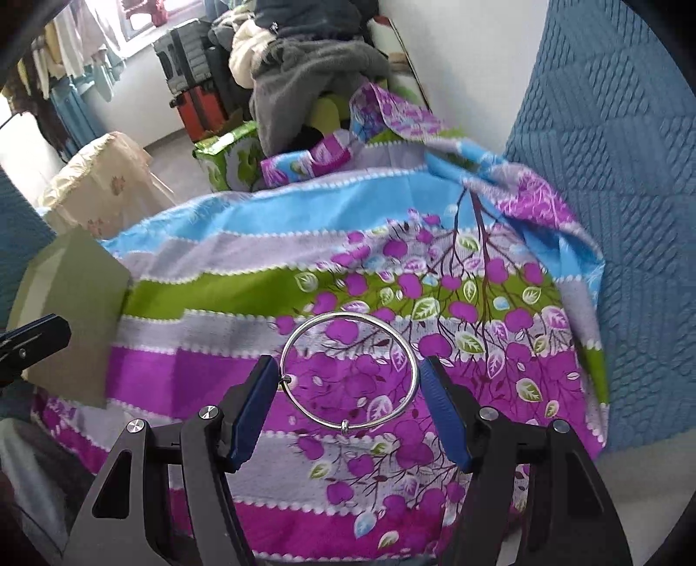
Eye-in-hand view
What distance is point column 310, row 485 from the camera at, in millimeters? 146 mm
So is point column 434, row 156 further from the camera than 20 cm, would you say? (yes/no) Yes
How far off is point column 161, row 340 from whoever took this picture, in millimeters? 213 mm
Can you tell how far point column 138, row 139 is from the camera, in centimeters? 148.3 cm
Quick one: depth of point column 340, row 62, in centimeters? 35.4 cm
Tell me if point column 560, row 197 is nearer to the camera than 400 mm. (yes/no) Yes
